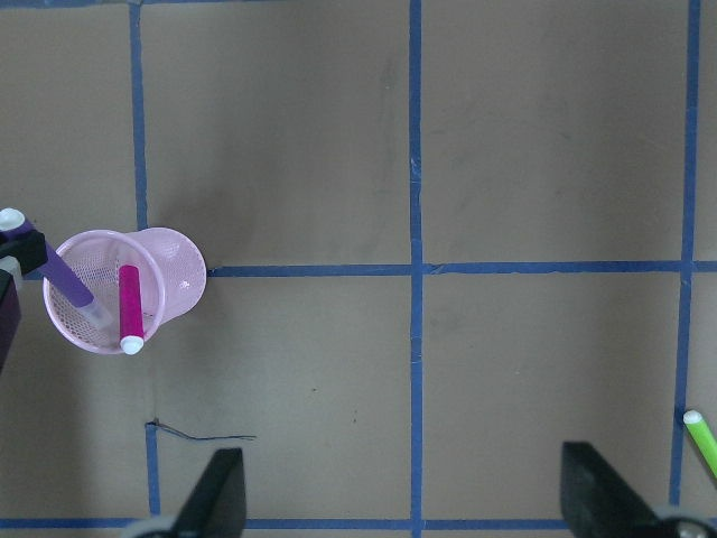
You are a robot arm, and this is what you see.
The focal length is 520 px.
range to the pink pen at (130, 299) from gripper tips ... 29.4 centimetres
